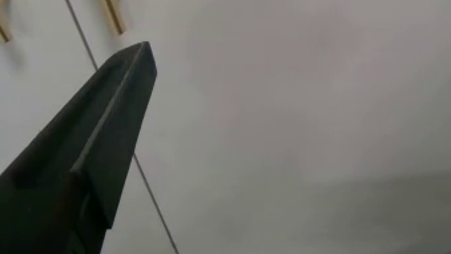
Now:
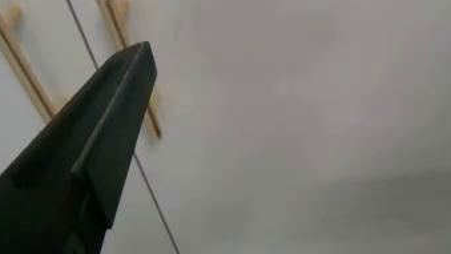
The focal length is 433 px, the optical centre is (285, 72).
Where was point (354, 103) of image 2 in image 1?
[366, 6]
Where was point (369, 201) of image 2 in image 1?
[383, 154]
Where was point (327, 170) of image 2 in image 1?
[334, 108]
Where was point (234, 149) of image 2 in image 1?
[220, 73]
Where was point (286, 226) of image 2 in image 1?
[285, 188]
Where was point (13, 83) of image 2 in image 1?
out of view
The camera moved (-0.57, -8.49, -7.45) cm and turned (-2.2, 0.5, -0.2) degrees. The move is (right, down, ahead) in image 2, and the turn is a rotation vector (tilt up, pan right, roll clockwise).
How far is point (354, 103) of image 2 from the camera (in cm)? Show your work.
Match in image 1: (366, 6)
Lens distortion: small
Corrected for the turn = (366, 6) rotated by (2.2, -0.5, 0.2) degrees = (363, -11)
Shift in y = -11 − 103 = -114 px
Pixels from centre = -11 − 72 = -83 px
Depth = (focal length × move down − pixels from centre × move ahead) ÷ shift = (433 × (-8.49) − (-83) × (-7.45)) ÷ (-114) = (-3676.17 − 618.35) ÷ (-114) = -4294.52 ÷ (-114) = 37.7 cm
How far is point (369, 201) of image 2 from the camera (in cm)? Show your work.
Match in image 1: (383, 154)
Lens distortion: small
Corrected for the turn = (383, 154) rotated by (2.2, -0.5, 0.2) degrees = (378, 137)
Shift in y = 137 − 201 = -64 px
Pixels from centre = 137 − 72 = 65 px
Depth = (focal length × move down − pixels from centre × move ahead) ÷ shift = (433 × (-8.49) − 65 × (-7.45)) ÷ (-64) = (-3676.17 − (-484.25)) ÷ (-64) = -3191.92 ÷ (-64) = 49.9 cm
